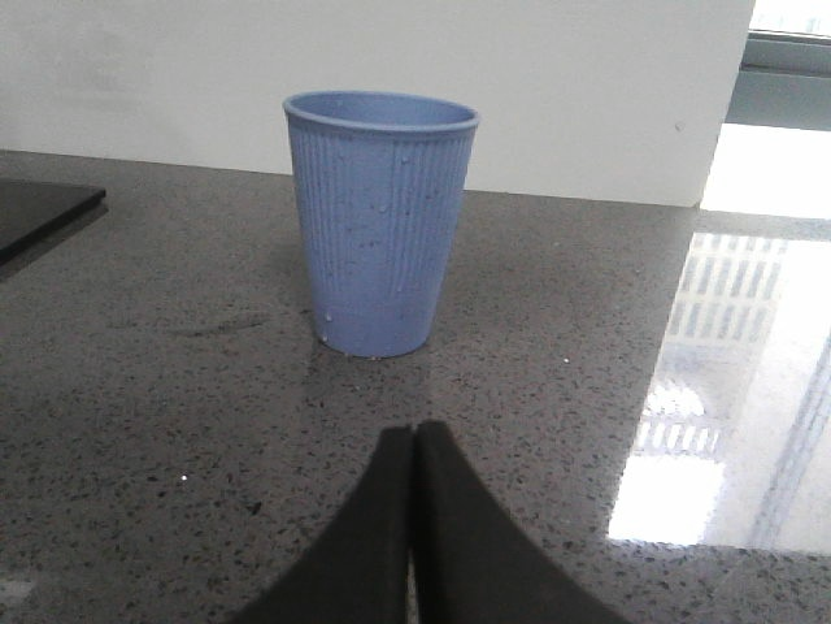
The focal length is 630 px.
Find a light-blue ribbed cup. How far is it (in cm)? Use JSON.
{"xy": [379, 159], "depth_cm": 23.7}
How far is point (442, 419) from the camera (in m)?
0.25
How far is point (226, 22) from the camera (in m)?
0.50
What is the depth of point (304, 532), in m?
0.20
